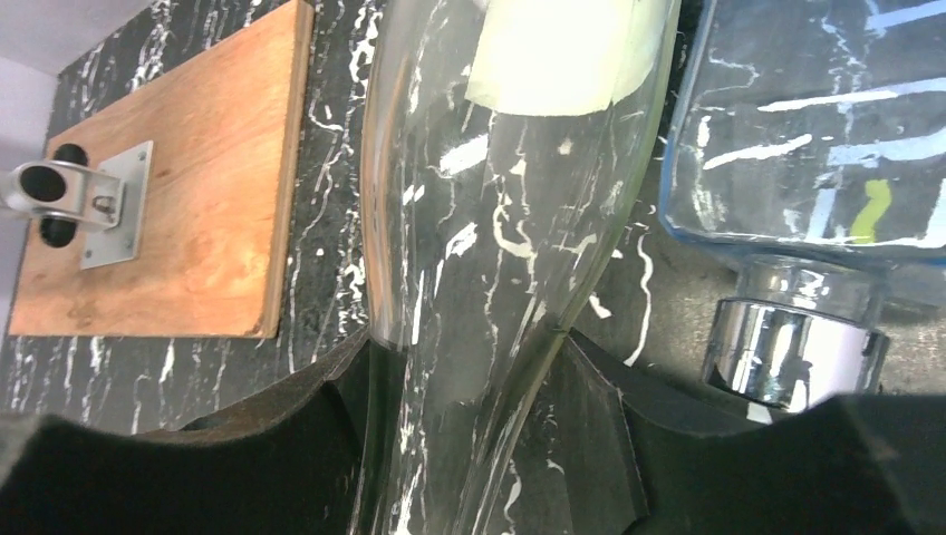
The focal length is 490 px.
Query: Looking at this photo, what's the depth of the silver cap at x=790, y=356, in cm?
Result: 10 centimeters
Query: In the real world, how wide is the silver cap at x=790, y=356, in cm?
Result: 2 centimeters
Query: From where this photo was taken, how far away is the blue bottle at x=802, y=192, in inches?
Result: 4 inches
